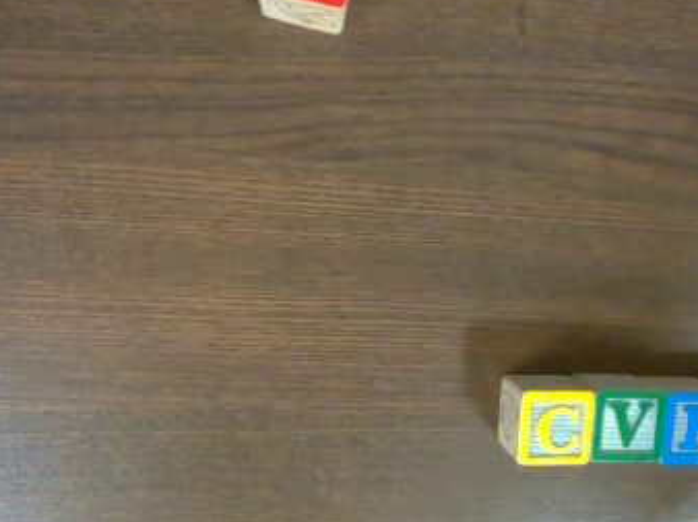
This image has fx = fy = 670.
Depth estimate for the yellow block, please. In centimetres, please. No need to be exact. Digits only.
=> 26
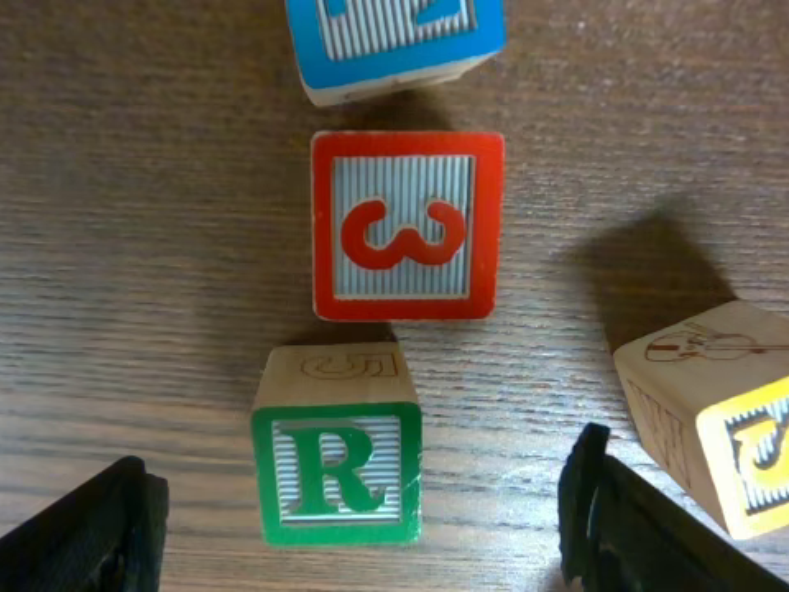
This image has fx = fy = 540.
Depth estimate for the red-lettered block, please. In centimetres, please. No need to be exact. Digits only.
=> 8
